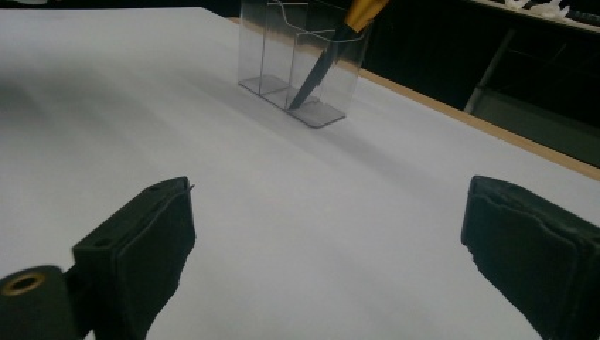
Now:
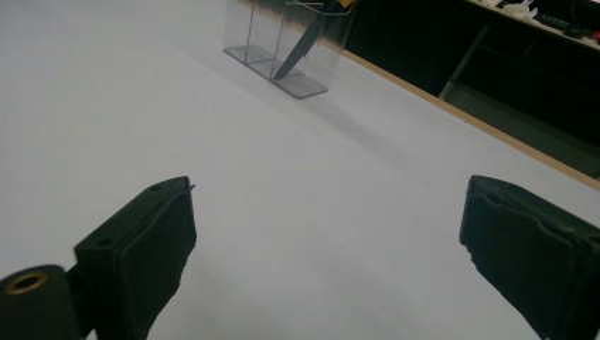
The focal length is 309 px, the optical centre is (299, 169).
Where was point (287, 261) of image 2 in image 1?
[305, 320]
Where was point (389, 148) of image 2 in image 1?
[415, 175]
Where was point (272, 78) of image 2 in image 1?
[287, 108]
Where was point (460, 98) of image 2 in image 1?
[489, 105]
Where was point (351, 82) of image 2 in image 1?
[370, 105]
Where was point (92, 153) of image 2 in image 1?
[103, 206]
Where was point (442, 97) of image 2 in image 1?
[468, 108]
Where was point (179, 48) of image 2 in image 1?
[193, 85]
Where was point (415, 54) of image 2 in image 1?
[438, 63]
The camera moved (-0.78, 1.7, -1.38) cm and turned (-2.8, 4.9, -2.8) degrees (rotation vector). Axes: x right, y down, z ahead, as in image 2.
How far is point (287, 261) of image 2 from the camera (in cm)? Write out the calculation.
Match in image 1: (305, 320)
Lens distortion: small
Corrected for the turn = (305, 320) rotated by (2.8, -4.9, 2.8) degrees = (272, 302)
Disparity in y = 302 - 261 = 41 px
Pixels from centre = 302 - 169 = 133 px
Depth = (focal length * move down - pixels from centre * move ahead) / disparity = (309 * 1.7 - 133 * (-1.38)) / 41 = (525.3 - (-183.54)) / 41 = 708.84 / 41 = 17.3 cm
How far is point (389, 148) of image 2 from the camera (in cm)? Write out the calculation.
Match in image 1: (415, 175)
Lens distortion: small
Corrected for the turn = (415, 175) rotated by (2.8, -4.9, 2.8) degrees = (386, 165)
Disparity in y = 165 - 148 = 17 px
Pixels from centre = 165 - 169 = -4 px
Depth = (focal length * move down - pixels from centre * move ahead) / disparity = (309 * 1.7 - (-4) * (-1.38)) / 17 = (525.3 - 5.52) / 17 = 519.78 / 17 = 30.6 cm
